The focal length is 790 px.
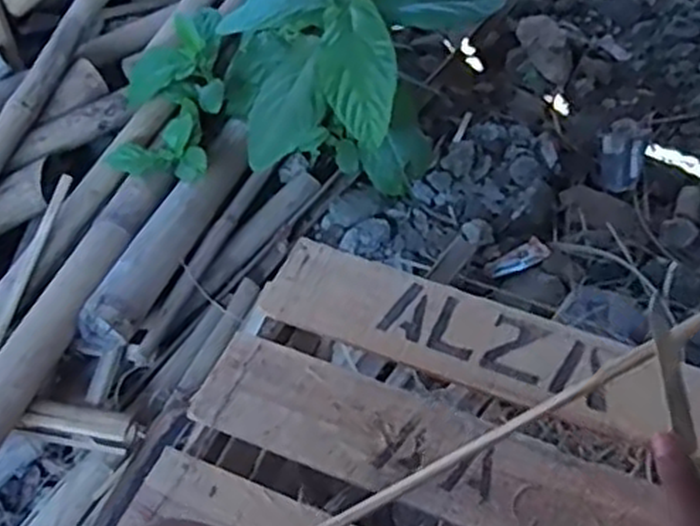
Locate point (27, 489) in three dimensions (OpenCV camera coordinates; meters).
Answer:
(-0.438, 0.308, 1.050)

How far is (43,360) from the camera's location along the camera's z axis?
1.018 metres

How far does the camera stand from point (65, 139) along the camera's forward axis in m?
1.318

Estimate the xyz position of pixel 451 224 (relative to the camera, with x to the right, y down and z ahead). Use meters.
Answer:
(0.175, -0.064, 1.386)

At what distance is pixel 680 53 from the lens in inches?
63.81

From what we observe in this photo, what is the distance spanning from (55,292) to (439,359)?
615 millimetres

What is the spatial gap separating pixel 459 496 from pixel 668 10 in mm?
1445

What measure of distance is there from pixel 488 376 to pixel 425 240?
69.5cm

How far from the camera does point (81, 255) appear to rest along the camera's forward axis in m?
1.126

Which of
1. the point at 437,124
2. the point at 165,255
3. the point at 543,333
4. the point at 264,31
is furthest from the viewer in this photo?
the point at 437,124

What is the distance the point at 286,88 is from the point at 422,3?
237 millimetres

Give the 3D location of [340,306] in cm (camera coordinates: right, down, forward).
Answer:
(-0.9, 4.1, 72.2)

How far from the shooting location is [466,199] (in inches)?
56.16

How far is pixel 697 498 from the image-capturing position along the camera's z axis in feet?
1.401

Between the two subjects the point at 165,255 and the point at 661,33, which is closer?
the point at 165,255

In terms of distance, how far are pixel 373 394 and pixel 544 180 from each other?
0.854m

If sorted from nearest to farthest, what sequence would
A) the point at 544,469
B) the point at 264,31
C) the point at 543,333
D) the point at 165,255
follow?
the point at 544,469, the point at 543,333, the point at 165,255, the point at 264,31

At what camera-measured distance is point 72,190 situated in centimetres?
120.1

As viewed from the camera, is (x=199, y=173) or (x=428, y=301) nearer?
(x=428, y=301)

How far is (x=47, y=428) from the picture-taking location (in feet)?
3.325

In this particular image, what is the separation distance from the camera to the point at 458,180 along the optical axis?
4.760 feet

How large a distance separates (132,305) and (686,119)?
108.2 centimetres

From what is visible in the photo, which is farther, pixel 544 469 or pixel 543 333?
pixel 543 333
